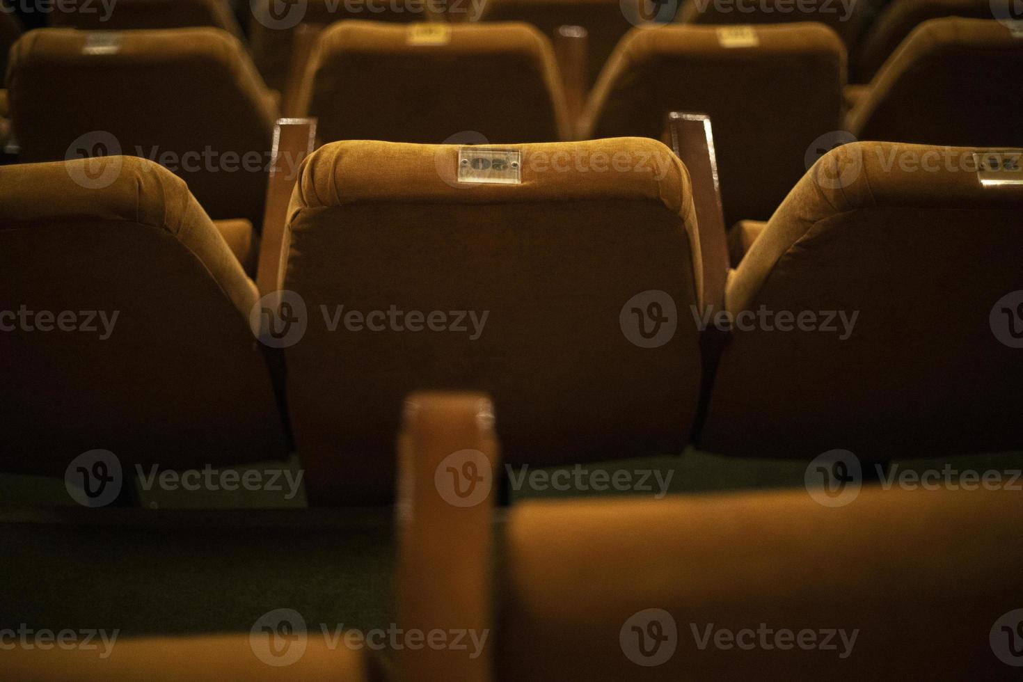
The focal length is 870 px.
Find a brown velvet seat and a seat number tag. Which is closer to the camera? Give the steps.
Brown velvet seat: pixel (505, 276), depth: about 98.7 cm
Seat number tag: pixel (489, 165), depth: about 88.9 cm
Comparison: 88.9 < 98.7
Closer to the camera: seat number tag
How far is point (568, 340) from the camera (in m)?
1.070
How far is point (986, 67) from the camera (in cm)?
142.8
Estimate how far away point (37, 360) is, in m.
1.042
